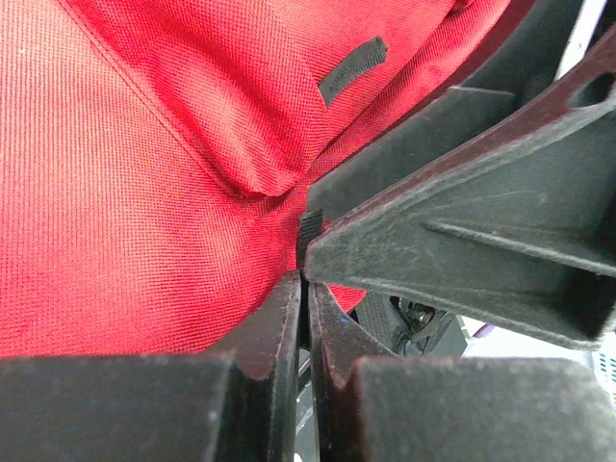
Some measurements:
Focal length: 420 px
Prompt: From the camera's viewpoint, is point (274, 329) closer in than point (99, 79)? Return a boolean.
Response: True

Prompt: If I'm looking through this camera, how far away is point (530, 165)?
Response: About 10 cm from the camera.

Prompt: distance camera point (447, 220)
Response: It's 11 cm away.

